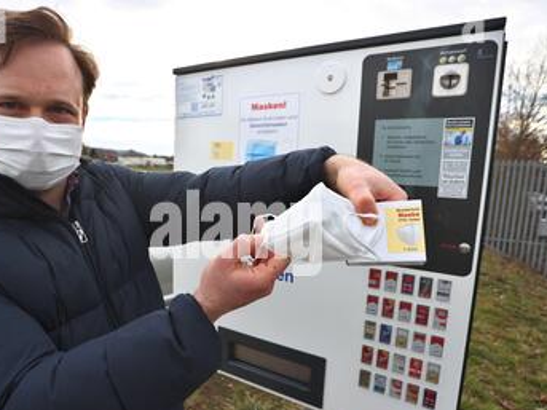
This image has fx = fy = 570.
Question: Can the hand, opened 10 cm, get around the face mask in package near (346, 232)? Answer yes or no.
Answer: yes

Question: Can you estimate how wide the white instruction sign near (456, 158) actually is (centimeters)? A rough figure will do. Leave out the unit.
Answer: 5

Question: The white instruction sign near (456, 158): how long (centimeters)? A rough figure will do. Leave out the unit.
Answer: 14

